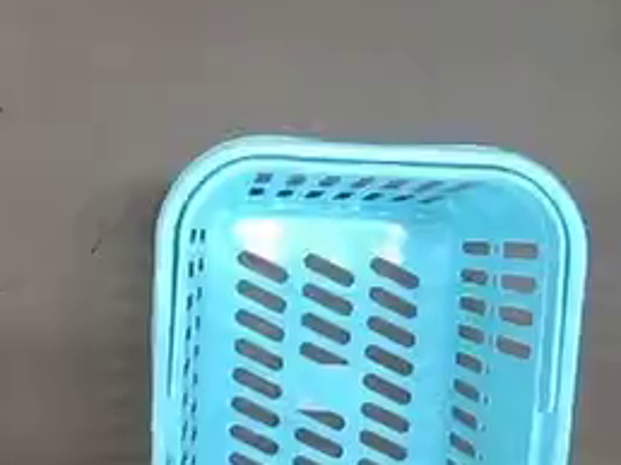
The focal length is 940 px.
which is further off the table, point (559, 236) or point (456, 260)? Point (559, 236)
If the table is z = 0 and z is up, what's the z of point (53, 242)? 0.0cm
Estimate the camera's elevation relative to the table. 58.4cm
